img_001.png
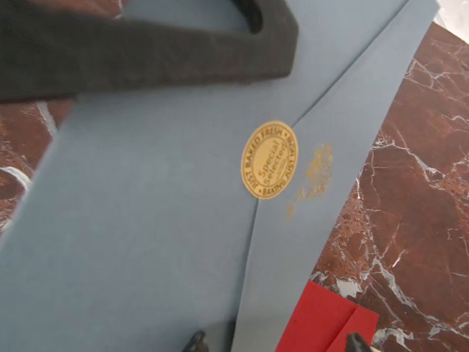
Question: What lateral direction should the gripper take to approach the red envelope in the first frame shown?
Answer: Right.

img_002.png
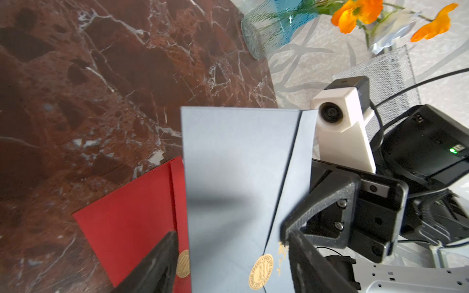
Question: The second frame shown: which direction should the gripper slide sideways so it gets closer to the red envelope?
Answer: Left.

